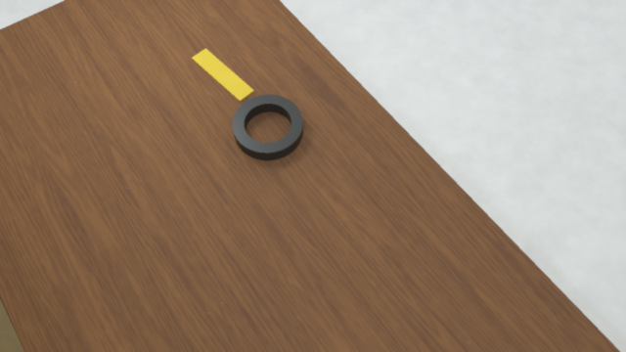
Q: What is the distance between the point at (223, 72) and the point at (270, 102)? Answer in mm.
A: roughly 118 mm
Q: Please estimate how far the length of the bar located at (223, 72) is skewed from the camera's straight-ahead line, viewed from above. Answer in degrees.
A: roughly 44°
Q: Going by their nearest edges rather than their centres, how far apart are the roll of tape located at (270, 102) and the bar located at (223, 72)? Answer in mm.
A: roughly 21 mm
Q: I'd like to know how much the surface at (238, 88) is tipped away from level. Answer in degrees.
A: roughly 0°
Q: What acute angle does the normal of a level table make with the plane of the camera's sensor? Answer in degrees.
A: roughly 61°
